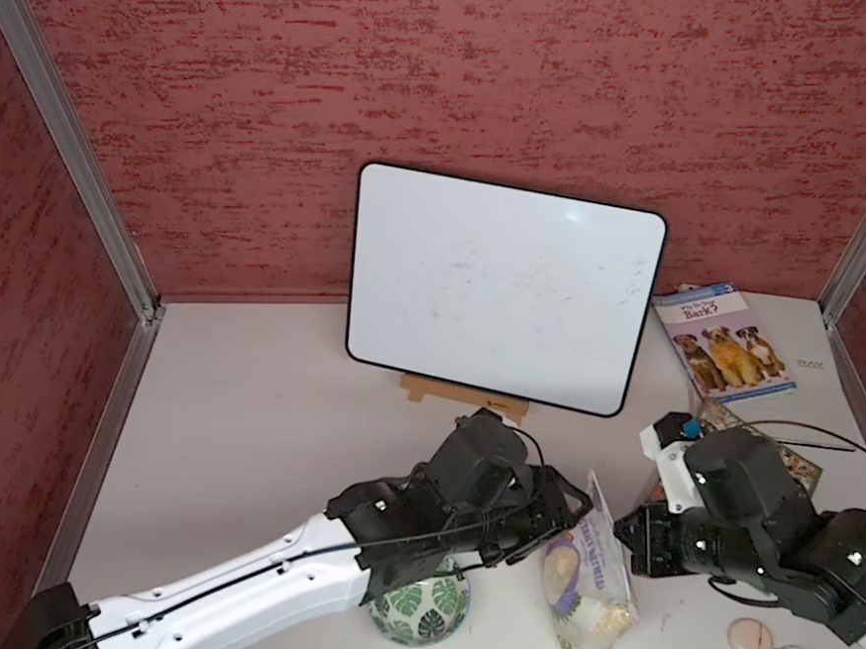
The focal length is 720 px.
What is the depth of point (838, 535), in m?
0.51
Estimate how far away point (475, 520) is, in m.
0.62
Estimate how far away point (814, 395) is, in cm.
112.2
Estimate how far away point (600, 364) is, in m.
0.99
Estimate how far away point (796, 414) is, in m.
1.09
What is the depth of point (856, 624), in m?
0.49
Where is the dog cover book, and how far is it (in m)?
(728, 357), 1.131 m
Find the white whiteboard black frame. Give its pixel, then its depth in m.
(533, 301), 0.975 m
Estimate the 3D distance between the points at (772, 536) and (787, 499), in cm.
3.1
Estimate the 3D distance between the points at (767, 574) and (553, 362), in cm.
49.1
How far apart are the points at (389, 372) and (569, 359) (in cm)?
27.4
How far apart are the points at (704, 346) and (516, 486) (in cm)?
59.5
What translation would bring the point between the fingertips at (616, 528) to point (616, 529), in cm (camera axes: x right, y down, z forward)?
-0.2, -0.1, -0.7
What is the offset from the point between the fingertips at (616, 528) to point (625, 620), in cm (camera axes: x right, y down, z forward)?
1.8, 10.8, 3.7
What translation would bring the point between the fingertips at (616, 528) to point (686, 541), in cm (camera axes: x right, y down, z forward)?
3.4, -1.5, -11.9
